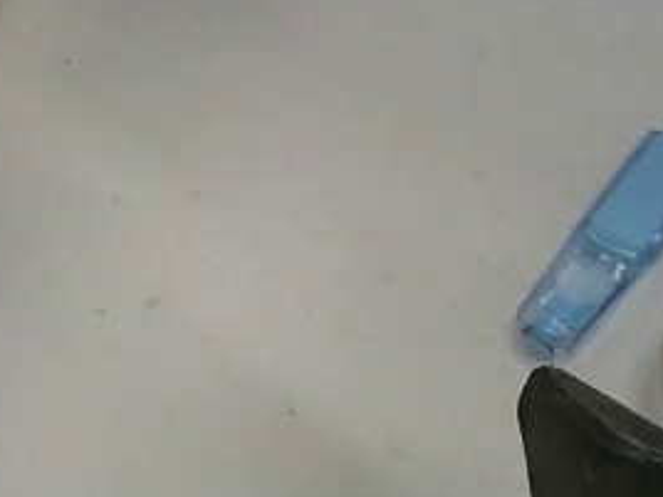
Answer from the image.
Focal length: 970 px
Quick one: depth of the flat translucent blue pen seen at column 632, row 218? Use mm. 303 mm
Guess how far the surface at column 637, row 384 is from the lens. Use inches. 11.5 in
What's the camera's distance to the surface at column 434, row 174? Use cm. 34.2 cm
